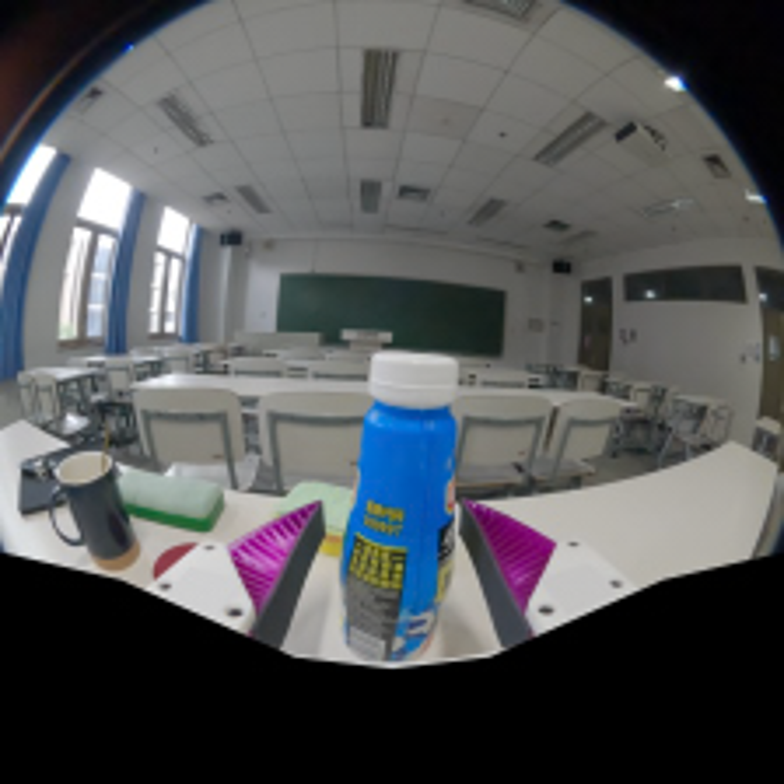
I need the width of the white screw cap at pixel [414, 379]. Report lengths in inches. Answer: 0.8 inches
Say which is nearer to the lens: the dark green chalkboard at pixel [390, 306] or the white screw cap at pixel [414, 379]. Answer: The white screw cap
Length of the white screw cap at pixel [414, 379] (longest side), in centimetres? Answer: 3.4 centimetres
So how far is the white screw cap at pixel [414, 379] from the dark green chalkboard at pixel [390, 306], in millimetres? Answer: 5836 millimetres
